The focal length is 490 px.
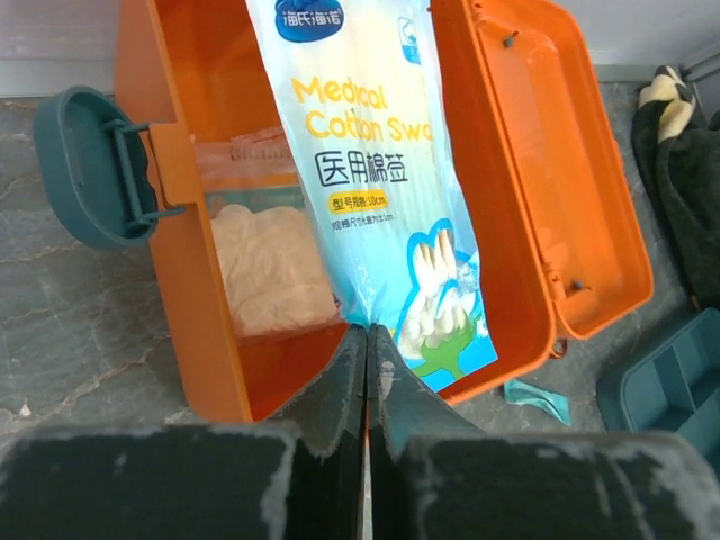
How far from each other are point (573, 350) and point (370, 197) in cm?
33.8

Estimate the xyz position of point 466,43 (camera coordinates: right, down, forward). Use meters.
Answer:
(0.054, -0.116, 0.247)

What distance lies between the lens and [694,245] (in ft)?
1.638

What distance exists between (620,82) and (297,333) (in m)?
0.492

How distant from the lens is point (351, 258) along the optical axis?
14.9cm

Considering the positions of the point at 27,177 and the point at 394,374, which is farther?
the point at 27,177

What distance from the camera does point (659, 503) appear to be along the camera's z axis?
2.9cm

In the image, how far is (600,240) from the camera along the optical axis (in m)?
0.359

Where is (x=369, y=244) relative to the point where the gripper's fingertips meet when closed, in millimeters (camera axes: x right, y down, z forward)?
(1, -27, 5)

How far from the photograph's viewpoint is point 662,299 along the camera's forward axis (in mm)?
508

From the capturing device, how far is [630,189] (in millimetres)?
515

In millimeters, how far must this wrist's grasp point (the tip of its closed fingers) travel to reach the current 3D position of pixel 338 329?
152

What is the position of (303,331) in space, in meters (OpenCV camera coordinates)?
(-0.033, 0.035, 0.282)

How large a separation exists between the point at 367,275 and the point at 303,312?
0.407 ft

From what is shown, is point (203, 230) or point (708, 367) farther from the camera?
point (708, 367)

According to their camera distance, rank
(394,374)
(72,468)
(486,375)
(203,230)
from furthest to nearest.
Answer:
(486,375)
(203,230)
(394,374)
(72,468)

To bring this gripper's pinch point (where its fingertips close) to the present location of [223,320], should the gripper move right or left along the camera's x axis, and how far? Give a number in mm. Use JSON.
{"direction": "left", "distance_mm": 46}

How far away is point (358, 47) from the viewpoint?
0.154 metres

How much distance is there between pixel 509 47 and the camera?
32.3cm

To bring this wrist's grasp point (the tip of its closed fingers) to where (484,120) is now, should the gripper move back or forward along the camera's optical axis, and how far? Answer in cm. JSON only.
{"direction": "forward", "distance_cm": 9.8}

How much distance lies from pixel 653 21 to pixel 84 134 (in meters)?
0.545

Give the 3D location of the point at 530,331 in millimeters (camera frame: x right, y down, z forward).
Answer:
(84, 30, 237)

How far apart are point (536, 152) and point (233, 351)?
0.857 feet

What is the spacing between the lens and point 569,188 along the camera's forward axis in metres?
0.350

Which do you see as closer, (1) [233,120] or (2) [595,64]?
(1) [233,120]

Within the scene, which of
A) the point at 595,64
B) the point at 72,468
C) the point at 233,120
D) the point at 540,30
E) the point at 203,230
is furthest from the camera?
the point at 595,64

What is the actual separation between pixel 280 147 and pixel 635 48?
0.459 meters
